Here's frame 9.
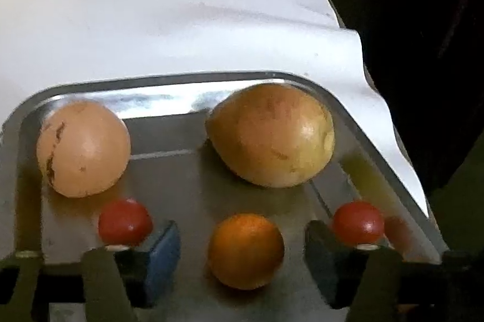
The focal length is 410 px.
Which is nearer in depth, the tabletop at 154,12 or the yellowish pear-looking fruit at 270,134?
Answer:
yellowish pear-looking fruit
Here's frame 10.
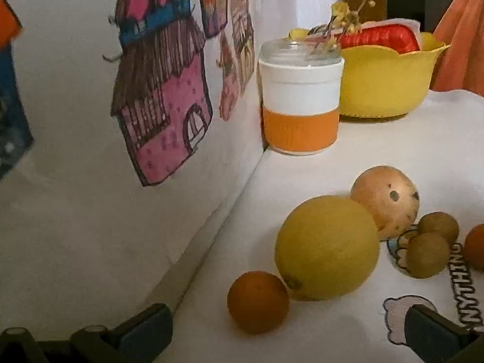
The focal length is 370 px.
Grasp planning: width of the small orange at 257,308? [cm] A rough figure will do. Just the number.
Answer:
3
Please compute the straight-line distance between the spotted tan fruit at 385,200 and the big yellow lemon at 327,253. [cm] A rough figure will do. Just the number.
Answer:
7
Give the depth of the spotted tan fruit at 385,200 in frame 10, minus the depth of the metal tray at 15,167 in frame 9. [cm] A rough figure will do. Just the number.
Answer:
5
